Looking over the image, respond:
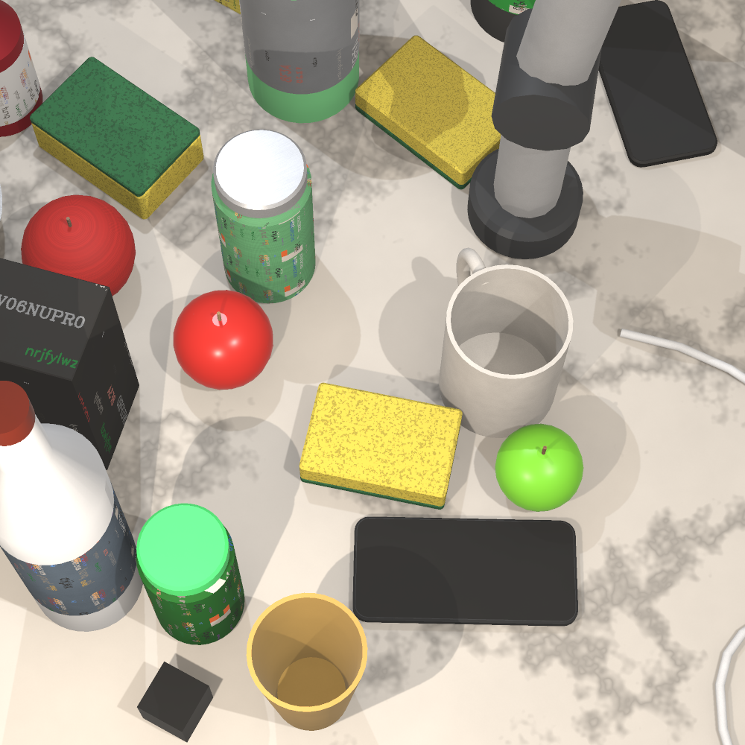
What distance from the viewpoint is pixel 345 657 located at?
41.32 inches

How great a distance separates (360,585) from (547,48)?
378 millimetres

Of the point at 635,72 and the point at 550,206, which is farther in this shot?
the point at 635,72

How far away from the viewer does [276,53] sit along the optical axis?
1.183 m

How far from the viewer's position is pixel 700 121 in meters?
1.256

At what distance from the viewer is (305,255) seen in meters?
1.155

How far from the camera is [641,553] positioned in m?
1.121

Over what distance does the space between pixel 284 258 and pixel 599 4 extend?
0.983ft

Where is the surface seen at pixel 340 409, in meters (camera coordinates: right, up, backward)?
(-0.023, -0.026, -1.133)

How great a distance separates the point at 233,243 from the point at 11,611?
0.293 m

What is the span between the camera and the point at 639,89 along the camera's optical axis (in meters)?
1.268

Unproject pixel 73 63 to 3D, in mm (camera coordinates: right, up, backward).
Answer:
(-237, 245, -1283)

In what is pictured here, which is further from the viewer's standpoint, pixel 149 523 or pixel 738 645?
pixel 738 645

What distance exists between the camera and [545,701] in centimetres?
107.9

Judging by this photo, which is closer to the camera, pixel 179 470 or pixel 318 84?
pixel 179 470

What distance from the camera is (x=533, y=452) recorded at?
3.583 feet

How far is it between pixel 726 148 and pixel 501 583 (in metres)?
0.398
